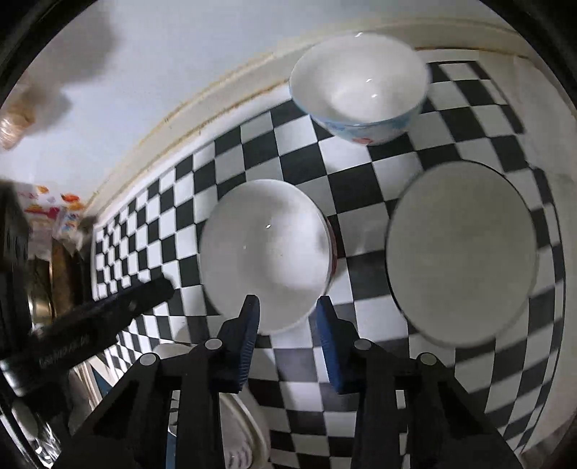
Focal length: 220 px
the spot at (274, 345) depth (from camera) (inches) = 8.0
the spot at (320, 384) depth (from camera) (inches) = 7.1
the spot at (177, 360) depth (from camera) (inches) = 2.6
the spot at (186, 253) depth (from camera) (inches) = 10.5
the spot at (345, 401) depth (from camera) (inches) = 6.6
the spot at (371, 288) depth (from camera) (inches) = 6.7
